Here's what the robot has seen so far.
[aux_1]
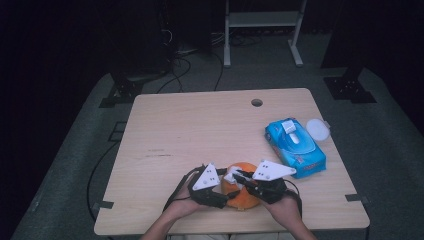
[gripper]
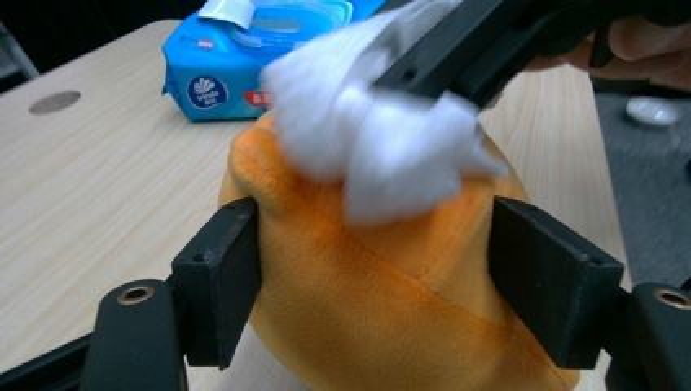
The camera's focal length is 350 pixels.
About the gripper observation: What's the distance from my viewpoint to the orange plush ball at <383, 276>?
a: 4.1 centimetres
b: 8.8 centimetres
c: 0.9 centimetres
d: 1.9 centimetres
b
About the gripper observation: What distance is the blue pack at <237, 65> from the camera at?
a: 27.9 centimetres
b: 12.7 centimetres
a
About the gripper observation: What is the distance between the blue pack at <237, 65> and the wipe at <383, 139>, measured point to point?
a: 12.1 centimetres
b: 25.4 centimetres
b
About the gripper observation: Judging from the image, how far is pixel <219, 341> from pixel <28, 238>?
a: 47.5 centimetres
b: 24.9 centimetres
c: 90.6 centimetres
b
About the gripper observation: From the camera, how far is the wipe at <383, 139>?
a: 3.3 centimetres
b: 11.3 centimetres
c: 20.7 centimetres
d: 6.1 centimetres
d
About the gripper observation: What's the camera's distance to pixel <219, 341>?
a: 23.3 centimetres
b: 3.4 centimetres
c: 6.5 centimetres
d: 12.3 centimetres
c
